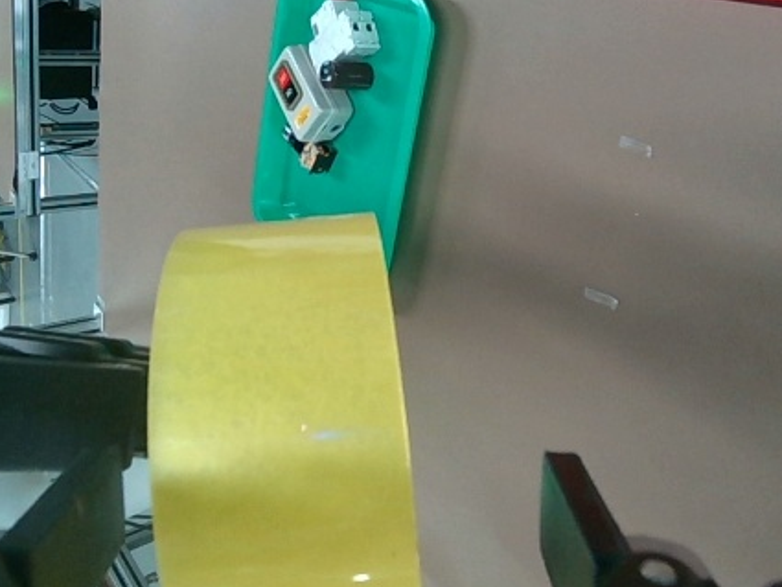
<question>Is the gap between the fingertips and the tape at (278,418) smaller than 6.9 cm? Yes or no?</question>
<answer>Yes.</answer>
